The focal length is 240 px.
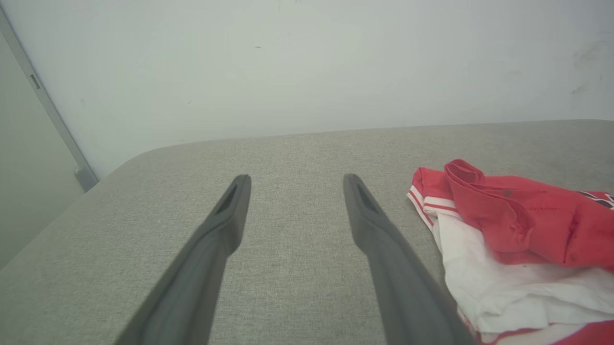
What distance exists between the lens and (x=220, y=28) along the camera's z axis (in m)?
0.540

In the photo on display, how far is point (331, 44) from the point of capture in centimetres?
55.5

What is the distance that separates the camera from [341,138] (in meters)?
0.447

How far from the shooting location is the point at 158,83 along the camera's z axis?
605mm

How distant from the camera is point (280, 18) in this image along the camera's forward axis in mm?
528

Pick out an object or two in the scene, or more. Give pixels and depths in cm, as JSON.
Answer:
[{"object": "garment", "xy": [518, 225], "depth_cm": 18.2}]

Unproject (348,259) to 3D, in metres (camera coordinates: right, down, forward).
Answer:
(0.039, 0.090, 0.220)

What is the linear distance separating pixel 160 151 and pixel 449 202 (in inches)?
20.38

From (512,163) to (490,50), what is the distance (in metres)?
0.395

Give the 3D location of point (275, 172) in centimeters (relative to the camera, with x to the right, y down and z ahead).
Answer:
(-4.9, 1.1, 35.2)

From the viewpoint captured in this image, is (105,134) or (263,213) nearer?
(263,213)

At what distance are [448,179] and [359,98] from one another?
426 mm

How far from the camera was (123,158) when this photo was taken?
72.8 centimetres

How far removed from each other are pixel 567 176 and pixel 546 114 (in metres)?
0.502

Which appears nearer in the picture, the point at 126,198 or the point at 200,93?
the point at 126,198

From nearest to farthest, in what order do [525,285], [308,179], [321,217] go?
[525,285] → [321,217] → [308,179]

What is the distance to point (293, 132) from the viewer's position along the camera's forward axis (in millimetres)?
666

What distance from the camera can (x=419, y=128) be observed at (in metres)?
0.461
